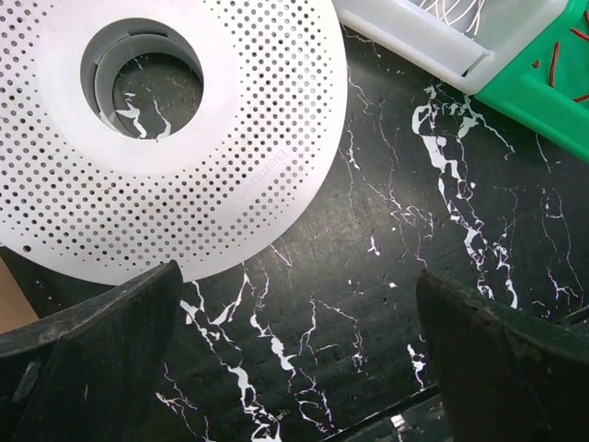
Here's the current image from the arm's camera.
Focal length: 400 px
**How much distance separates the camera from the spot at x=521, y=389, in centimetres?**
~7.7 centimetres

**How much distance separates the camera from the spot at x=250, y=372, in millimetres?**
~288 millimetres

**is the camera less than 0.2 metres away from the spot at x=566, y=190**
nope

